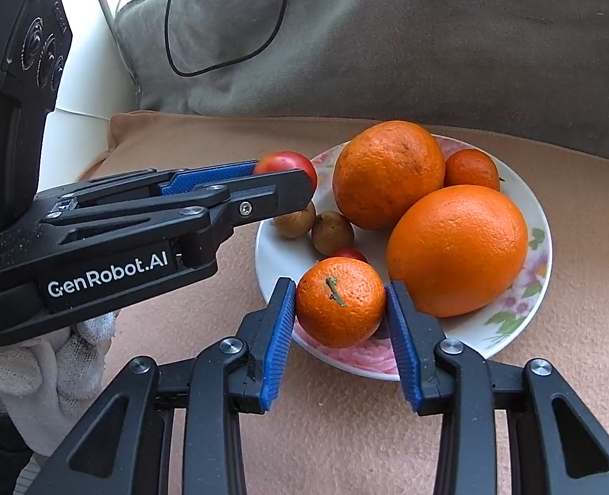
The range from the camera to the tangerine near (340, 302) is 0.110 metres.
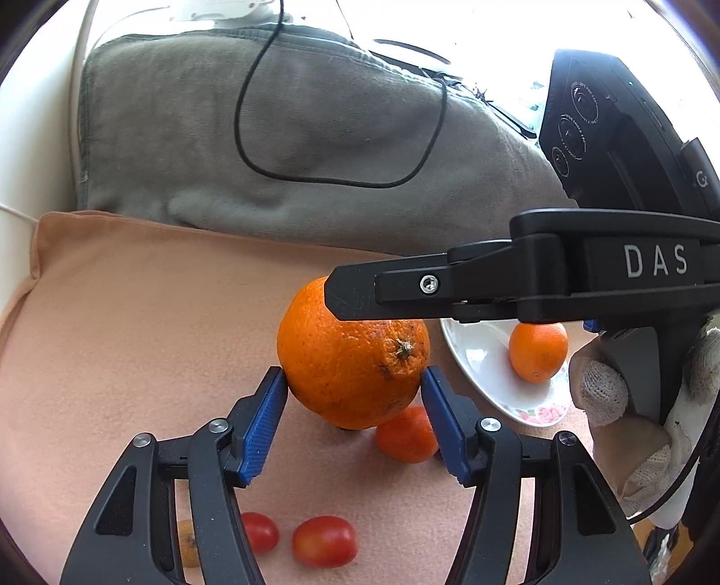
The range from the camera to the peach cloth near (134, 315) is 0.157 metres.
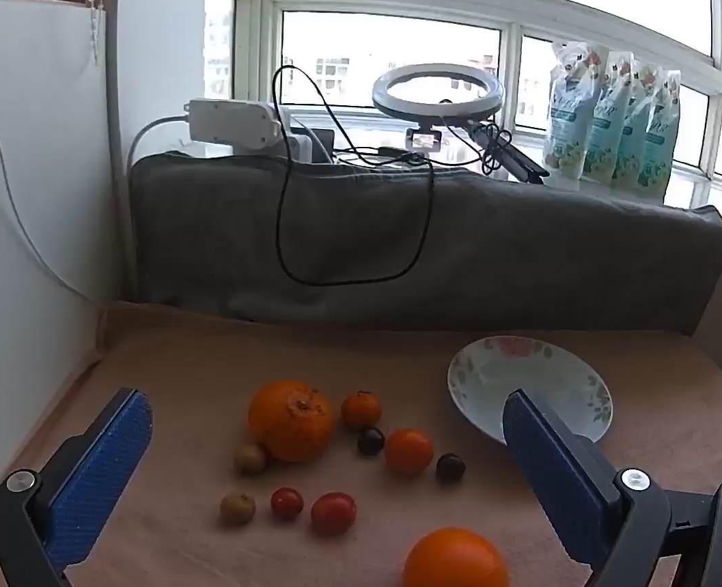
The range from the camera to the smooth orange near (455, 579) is 0.196 metres.
